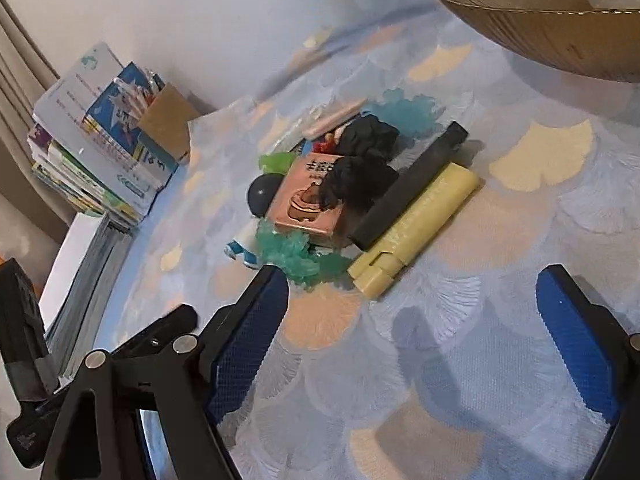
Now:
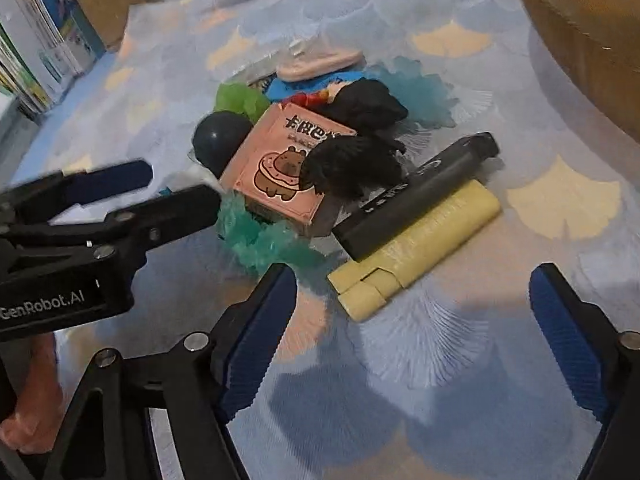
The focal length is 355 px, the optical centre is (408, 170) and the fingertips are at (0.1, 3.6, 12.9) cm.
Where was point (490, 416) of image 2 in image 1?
[489, 365]
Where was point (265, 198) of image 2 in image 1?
[297, 223]
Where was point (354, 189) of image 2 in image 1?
[367, 202]
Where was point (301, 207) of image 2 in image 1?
[324, 223]
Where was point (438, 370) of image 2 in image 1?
[440, 329]
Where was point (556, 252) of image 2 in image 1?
[537, 202]
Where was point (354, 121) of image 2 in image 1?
[358, 150]
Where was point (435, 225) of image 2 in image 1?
[422, 207]
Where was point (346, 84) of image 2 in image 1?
[347, 125]
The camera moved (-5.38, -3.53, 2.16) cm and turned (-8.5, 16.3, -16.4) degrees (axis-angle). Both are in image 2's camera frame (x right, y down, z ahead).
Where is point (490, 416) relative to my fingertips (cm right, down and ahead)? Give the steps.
Same point in image 1: (489, 365)
Lens distortion: too large to triangulate
Estimated depth ≈ 10.6 cm
Right of the camera ≈ 3.0 cm
Down from the camera ≈ 9.1 cm
Offset = (right, down, depth) - fingertips = (3.0, 9.1, 10.6) - (0.1, 3.6, 12.9) = (2.9, 5.5, -2.3) cm
If I closed now, would that point be between the fingertips? no
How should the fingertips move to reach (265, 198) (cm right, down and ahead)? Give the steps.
Same point in image 1: (297, 223)
Lens distortion: small
Corrected for the turn = (297, 223) rotated by (8.5, -16.3, 16.4) degrees = (169, 120)
Parallax in x = 169 - 265 = -96 px
Pixels from centre = 169 - 408 = -239 px
Depth = (focal length · move right - pixels from centre · move ahead) / parallax = (355 · (-5.38) - (-239) · 2.16) / (-96) = (-1909.9 - (-516.24)) / (-96) = -1393.66 / (-96) = 14.5 cm
Right of the camera ≈ -6.3 cm
Down from the camera ≈ 1.2 cm
Offset = (right, down, depth) - fingertips = (-6.3, 1.2, 14.5) - (0.1, 3.6, 12.9) = (-6.4, -2.4, 1.6) cm
If I closed now, would that point be between the fingertips? no
